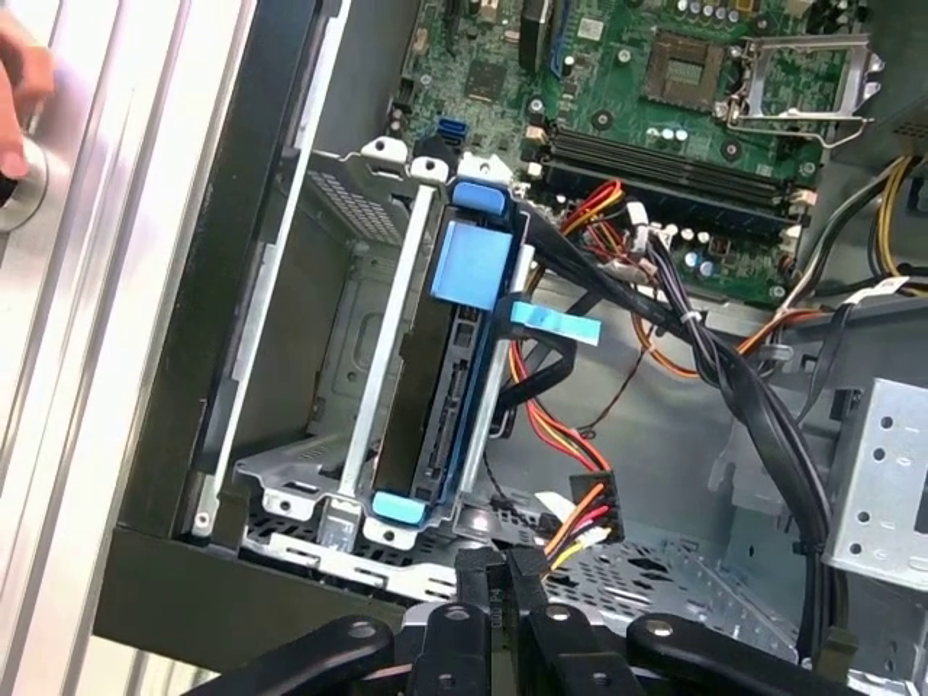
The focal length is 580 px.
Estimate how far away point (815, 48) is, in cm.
31.0
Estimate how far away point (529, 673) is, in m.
0.111
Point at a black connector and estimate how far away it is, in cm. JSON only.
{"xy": [582, 485], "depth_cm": 20.0}
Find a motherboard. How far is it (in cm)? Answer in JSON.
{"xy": [585, 93], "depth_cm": 33.1}
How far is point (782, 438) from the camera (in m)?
0.215
